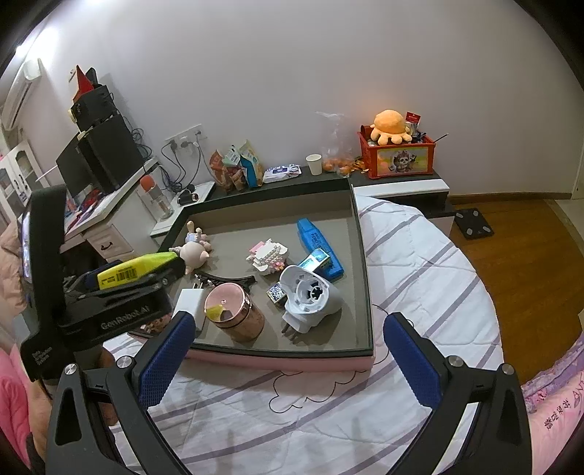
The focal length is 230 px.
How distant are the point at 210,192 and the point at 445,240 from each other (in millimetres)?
1179

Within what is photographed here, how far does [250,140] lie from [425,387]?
120.1cm

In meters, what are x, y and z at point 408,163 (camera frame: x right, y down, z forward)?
(0.540, -0.389, 0.847)

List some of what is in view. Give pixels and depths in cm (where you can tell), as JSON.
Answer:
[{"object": "blue highlighter", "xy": [318, 245]}, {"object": "white charger", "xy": [190, 301], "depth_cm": 25.9}, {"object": "white block toy", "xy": [268, 256], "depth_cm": 26.9}, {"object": "striped sheet", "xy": [420, 292], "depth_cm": 21.5}, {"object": "dark-rimmed tray", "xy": [362, 278]}, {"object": "pink tin", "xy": [234, 314], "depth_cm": 19.8}]

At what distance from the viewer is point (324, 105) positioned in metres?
0.897

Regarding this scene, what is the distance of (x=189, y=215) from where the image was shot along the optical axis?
37.4 centimetres

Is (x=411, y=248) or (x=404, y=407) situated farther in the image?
(x=411, y=248)

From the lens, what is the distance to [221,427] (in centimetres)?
16.8

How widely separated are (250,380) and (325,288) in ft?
0.402

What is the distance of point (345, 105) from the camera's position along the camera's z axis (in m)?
0.887

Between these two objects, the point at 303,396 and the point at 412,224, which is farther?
the point at 412,224

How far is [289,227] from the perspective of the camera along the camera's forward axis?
340 millimetres

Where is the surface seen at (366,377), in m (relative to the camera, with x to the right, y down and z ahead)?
(0.073, 0.117, 0.176)

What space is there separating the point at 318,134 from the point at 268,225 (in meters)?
0.871

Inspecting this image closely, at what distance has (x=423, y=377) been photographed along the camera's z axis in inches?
2.57

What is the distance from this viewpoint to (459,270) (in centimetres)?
21.4

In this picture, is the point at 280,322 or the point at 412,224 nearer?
the point at 280,322

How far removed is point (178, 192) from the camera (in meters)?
1.263
